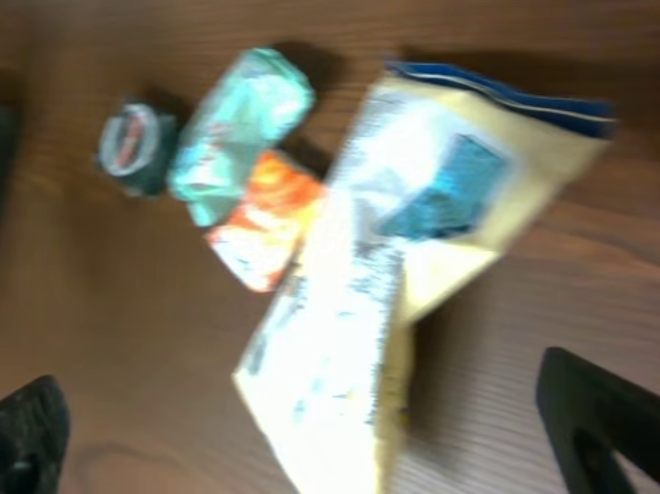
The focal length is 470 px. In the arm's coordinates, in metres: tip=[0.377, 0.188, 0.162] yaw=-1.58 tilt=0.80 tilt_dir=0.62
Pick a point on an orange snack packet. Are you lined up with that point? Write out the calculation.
Orange snack packet: at (254, 241)
Spot straight below the gripper: (460, 355)
Error right in the image ≈ -0.103 m
Error up in the image ≈ 0.061 m
Image right, in the arm's axes = (cos(yaw), sin(yaw)) = (cos(-1.58), sin(-1.58)) = (-0.009, -1.000)
Image up, in the arm's axes = (-sin(yaw), cos(yaw)) = (1.000, -0.009)
Move = error right · image right + error up · image up = -0.103 · (-0.009, -1.000) + 0.061 · (1.000, -0.009) = (0.062, 0.102) m
Goal = tip + move = (0.377, 0.188) + (0.062, 0.102) = (0.439, 0.290) m
Length of the move = √(0.062² + 0.102²) = 0.119 m
Lined up (within 0.02 m)? 0.119 ≥ 0.02, so no
